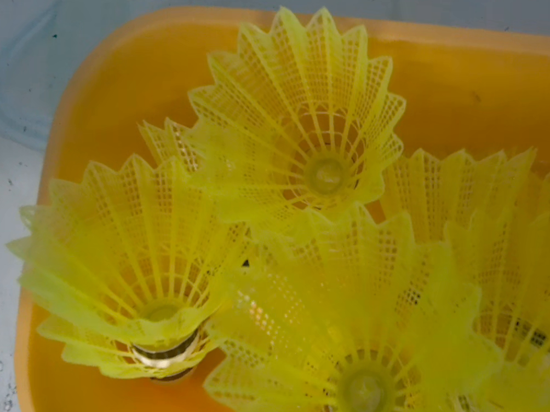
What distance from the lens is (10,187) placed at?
251mm

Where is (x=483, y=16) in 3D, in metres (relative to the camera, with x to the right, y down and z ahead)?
(0.105, -0.089, 0.174)

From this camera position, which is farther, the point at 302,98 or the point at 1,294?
the point at 1,294

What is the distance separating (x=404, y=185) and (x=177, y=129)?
0.08m

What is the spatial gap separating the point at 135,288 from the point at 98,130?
5.8cm

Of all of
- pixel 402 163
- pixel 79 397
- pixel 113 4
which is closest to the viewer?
pixel 402 163

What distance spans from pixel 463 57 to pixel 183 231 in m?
0.11

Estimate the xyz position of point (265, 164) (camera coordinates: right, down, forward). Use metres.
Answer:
(-0.001, -0.013, 0.137)

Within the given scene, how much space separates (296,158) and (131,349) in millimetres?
86

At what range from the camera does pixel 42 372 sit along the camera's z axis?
5.83 inches

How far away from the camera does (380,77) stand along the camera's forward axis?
0.12 metres

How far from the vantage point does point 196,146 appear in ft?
0.44

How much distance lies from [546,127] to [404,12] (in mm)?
96

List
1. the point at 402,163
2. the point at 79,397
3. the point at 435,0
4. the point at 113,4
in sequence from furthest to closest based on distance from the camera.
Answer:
the point at 113,4 > the point at 435,0 > the point at 79,397 > the point at 402,163

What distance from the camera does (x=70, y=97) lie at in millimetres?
153

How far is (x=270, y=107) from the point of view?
0.14 m

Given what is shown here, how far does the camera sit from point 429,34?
116 mm

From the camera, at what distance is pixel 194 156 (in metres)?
0.14

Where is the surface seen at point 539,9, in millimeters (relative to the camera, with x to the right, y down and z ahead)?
(130, -91, 166)

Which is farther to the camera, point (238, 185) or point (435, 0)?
point (435, 0)

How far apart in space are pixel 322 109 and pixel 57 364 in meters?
0.13

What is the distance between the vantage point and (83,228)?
141 mm

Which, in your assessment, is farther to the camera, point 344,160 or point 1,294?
point 1,294
